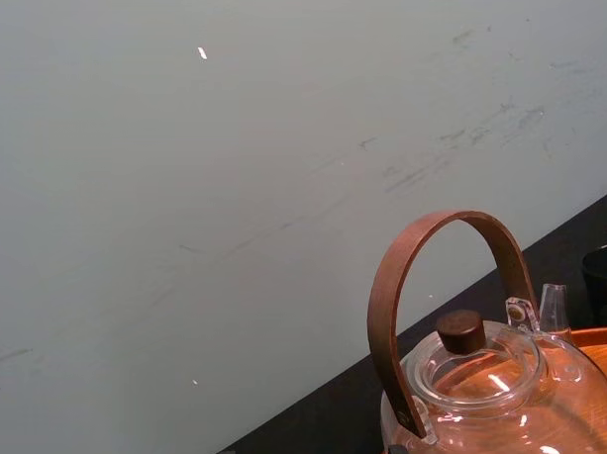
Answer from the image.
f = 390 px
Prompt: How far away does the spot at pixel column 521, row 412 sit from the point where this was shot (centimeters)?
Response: Approx. 20 centimeters.

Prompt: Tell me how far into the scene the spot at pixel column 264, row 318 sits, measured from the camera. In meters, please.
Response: Approx. 0.44 meters.

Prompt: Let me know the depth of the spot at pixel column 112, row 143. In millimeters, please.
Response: Approx. 371 millimeters.

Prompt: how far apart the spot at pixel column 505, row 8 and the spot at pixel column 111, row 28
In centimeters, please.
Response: Approx. 44 centimeters.

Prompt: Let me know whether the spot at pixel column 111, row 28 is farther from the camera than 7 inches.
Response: Yep.

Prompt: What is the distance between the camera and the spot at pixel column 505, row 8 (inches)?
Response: Approx. 18 inches.

